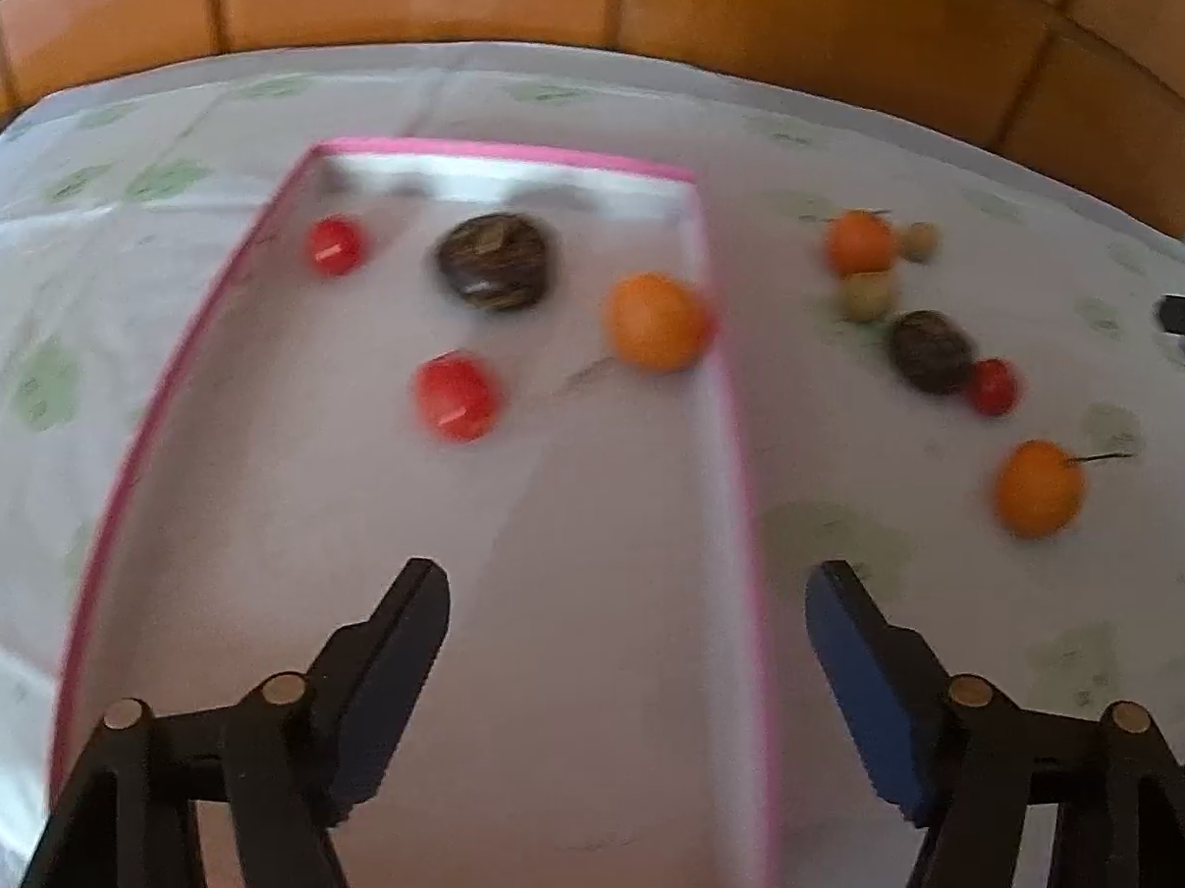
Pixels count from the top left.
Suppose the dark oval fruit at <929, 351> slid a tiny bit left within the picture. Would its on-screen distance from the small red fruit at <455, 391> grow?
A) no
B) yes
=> A) no
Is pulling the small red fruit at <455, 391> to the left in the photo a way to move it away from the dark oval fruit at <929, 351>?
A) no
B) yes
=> B) yes
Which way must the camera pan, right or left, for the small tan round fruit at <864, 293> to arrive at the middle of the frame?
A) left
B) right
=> B) right
